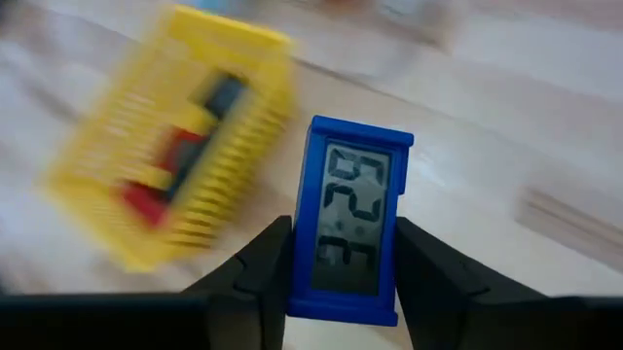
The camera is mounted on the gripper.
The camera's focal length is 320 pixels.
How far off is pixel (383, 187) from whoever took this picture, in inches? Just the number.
3.8
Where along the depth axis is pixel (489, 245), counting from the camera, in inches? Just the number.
6.4
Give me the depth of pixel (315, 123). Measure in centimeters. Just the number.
9.5
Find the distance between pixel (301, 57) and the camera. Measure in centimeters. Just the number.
23.7
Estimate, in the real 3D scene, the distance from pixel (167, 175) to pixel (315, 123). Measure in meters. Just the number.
0.158
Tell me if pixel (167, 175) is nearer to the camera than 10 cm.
No
